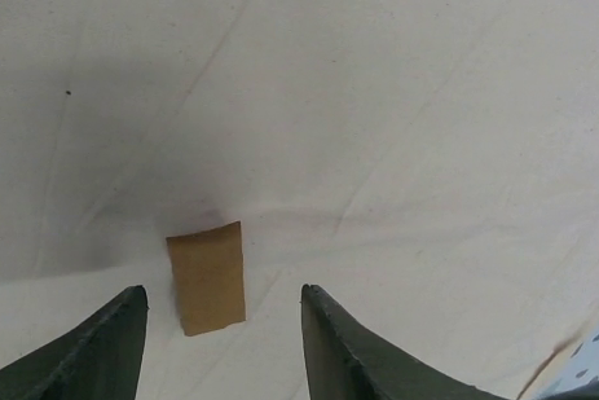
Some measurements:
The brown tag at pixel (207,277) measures 25 millimeters across.
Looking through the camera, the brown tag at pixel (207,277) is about 181 millimeters away.
